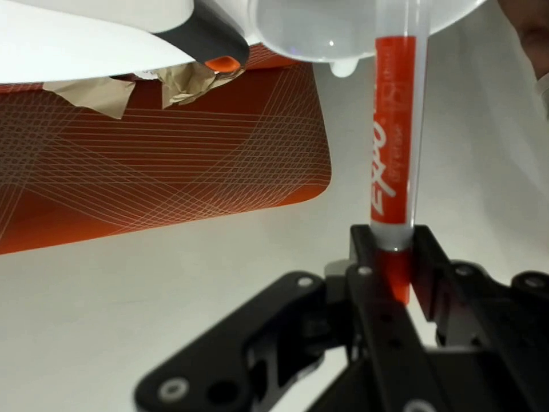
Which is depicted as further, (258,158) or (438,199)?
(438,199)

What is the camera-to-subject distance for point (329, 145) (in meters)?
1.248

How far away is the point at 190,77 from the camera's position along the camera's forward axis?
2.985ft

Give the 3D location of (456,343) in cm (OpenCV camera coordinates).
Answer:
(5.2, 3.9, 11.5)

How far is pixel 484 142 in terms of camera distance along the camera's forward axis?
4.227 ft

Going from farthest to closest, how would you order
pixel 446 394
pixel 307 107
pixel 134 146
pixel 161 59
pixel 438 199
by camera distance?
pixel 438 199, pixel 307 107, pixel 134 146, pixel 161 59, pixel 446 394

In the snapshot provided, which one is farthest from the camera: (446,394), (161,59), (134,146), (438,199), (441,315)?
(438,199)

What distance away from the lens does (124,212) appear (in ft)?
3.447

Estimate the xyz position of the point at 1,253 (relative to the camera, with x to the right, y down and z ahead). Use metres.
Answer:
(-0.630, 0.111, 1.036)

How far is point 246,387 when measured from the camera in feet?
0.284

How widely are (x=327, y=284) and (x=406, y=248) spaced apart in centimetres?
4.4

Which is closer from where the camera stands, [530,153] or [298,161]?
[298,161]

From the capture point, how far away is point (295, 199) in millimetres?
1158

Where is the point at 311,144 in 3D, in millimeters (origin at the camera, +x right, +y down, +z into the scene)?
(102, -166, 1129)

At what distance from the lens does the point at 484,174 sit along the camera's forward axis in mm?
1275

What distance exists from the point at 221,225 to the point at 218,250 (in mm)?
71

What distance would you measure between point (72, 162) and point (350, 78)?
0.800 metres

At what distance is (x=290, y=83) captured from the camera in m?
1.128

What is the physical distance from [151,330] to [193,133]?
540 mm

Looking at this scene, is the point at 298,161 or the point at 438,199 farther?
the point at 438,199

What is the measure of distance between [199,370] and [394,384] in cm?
4.0

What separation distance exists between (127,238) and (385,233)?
1.111 meters

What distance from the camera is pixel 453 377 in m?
0.084
